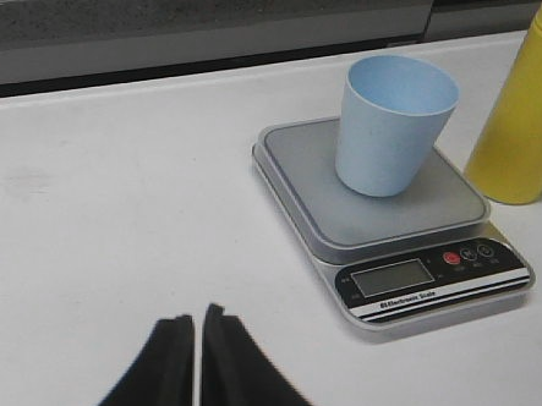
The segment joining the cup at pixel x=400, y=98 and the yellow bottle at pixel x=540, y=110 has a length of 0.117 m.
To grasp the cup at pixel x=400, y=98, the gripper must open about 0.064 m.
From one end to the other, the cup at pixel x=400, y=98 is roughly 0.101 m.
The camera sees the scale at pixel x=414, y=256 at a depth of 0.430 m.
